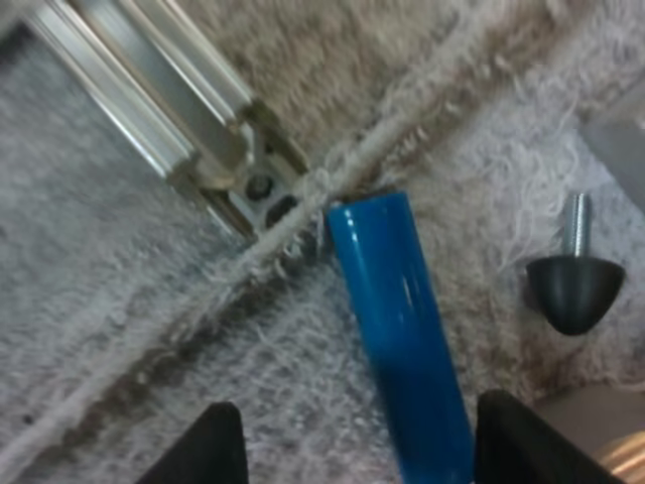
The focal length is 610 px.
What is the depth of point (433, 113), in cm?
13.2
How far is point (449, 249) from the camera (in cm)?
13.6
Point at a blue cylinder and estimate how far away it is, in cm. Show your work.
Position in the image: (377, 244)
Opposite edges: (368, 355), (442, 335)
Span in pixels = √((442 - 368)² + (355 - 335)²) = 77 px
Real span ≈ 1.6 cm
Depth = focal length · real span / span in pixels = 610 · 1.6 / 77 = 12.7 cm
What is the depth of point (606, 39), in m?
0.133
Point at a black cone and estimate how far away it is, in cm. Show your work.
Position in the image: (576, 289)
Opposite edges: (575, 257), (575, 335)
Span in pixels = 335 - 257 = 78 px
Real span ≈ 1.6 cm
Depth = focal length · real span / span in pixels = 610 · 1.6 / 78 = 12.5 cm
